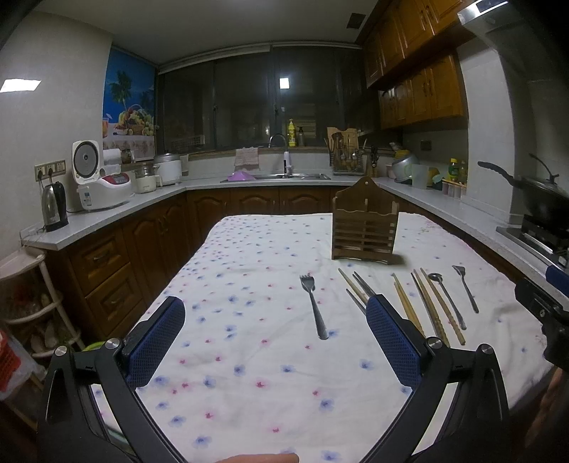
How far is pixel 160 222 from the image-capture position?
1.242m

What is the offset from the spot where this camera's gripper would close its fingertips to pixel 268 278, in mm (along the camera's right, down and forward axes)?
(-10, 50, 285)

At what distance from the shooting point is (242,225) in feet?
2.402

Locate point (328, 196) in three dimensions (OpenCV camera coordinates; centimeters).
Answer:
(37.6, -25.5, 145.8)

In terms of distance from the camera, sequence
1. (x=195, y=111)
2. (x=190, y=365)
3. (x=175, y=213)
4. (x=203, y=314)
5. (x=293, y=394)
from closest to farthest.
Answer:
(x=293, y=394) → (x=190, y=365) → (x=203, y=314) → (x=175, y=213) → (x=195, y=111)

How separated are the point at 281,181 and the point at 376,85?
4.381 ft

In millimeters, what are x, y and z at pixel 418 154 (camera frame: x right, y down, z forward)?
(1305, -720, 1568)

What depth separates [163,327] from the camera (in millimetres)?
81

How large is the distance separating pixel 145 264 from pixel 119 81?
1.723 meters

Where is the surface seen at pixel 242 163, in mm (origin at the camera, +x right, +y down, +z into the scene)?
(-293, -648, 1942)

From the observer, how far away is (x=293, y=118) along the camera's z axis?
1.928 meters

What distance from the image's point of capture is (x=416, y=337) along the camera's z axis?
2.58 inches

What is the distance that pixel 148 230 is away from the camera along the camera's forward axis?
1123 mm

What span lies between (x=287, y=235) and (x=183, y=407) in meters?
0.518

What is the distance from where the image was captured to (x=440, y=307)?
28.1 centimetres

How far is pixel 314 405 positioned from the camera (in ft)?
0.564

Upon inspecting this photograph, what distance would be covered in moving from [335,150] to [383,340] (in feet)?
5.970

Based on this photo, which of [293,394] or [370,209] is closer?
[293,394]

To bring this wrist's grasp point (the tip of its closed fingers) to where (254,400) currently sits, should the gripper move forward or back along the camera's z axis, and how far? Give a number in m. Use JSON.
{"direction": "forward", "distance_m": 0.050}

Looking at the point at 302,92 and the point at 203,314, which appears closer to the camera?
the point at 203,314

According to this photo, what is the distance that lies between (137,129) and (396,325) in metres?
2.403

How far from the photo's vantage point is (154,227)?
1176 millimetres

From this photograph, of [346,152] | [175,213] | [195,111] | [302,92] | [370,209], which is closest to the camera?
[370,209]

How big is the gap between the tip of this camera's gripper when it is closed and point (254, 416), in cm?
15.0

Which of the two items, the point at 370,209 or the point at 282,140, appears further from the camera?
the point at 282,140

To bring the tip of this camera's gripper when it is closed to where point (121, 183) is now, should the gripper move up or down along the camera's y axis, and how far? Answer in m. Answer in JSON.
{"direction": "up", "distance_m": 0.311}

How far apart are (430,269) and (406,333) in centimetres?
44.4
